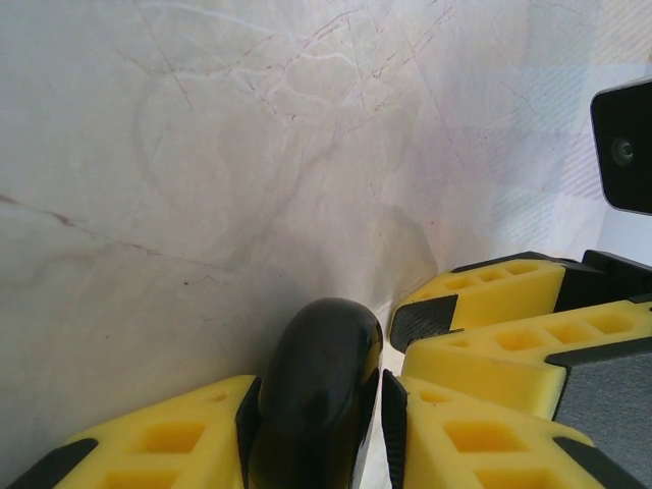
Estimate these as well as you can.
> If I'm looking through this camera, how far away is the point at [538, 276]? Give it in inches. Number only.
5.4
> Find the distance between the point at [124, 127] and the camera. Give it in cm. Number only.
6.0
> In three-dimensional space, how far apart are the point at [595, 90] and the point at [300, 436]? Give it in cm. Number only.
33.3
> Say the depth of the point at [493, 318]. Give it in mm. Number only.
139
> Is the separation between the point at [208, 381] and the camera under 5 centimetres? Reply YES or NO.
NO
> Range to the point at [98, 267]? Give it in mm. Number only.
63
